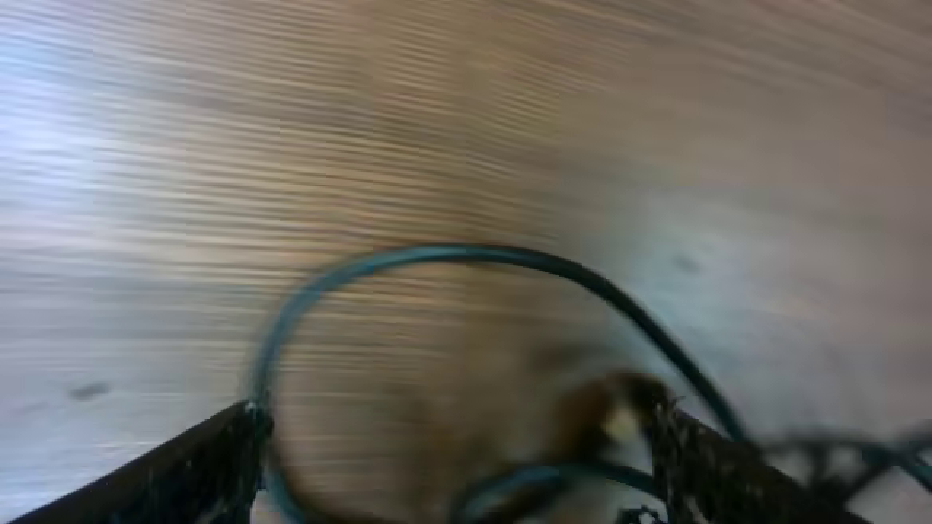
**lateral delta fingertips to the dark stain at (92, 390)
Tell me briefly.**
Roughly 107 millimetres to the left.

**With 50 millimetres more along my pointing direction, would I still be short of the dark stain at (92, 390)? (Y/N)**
N

